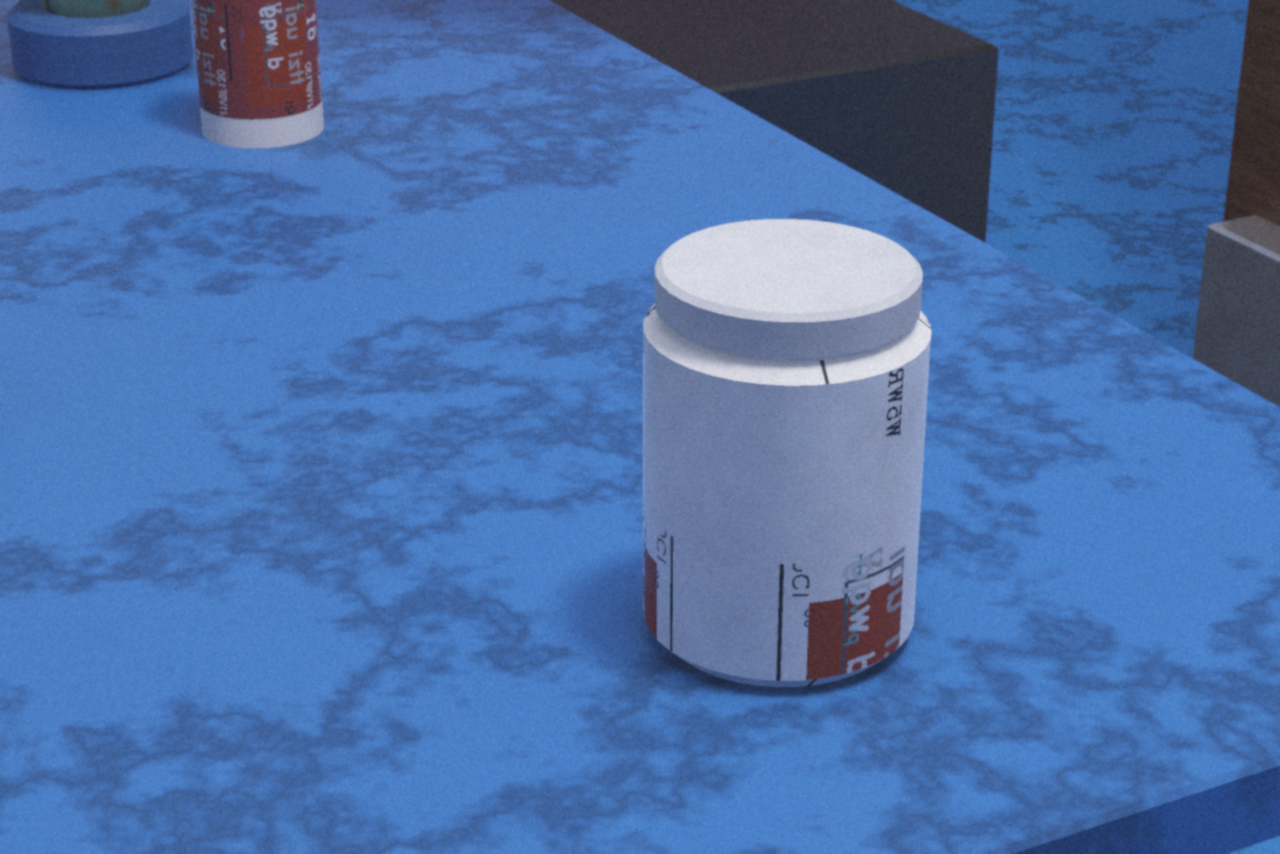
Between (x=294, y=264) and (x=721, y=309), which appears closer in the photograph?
(x=721, y=309)

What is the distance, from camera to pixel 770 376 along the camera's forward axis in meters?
0.659

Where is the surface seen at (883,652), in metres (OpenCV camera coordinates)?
(0.075, 0.069, 0.710)

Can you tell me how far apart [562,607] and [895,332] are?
15.5 centimetres

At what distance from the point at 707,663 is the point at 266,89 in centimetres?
55.0

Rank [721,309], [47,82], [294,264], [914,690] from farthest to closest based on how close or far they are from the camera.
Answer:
[47,82] → [294,264] → [914,690] → [721,309]

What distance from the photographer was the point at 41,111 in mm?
1221

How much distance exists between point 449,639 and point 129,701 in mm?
101

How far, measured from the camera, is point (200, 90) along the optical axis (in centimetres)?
117.3

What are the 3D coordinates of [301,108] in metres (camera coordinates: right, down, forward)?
(-0.171, -0.161, 1.169)

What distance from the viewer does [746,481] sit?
67.3 centimetres

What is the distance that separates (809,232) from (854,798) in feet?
0.572

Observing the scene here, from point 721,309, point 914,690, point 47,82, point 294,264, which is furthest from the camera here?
point 47,82

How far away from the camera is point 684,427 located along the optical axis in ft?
2.224

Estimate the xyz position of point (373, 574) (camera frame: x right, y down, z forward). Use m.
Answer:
(-0.089, 0.049, 0.771)

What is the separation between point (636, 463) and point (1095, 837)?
10.13 inches

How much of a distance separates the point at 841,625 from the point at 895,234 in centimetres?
39.5

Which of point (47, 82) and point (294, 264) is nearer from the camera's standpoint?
point (294, 264)

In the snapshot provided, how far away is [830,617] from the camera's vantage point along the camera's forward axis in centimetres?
69.2

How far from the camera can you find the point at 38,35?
124.4cm

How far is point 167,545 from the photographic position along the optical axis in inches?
31.08

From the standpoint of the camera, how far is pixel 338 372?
0.919 meters
